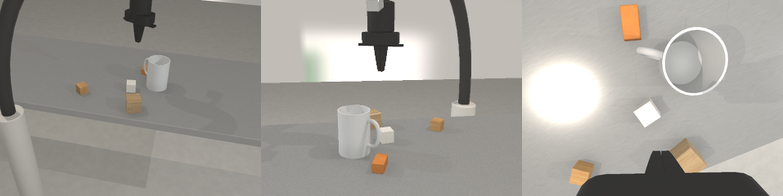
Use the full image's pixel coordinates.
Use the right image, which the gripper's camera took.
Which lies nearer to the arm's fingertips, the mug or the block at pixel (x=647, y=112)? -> The block
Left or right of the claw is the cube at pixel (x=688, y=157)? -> Right
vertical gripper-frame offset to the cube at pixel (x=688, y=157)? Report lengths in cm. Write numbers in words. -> Eight centimetres down
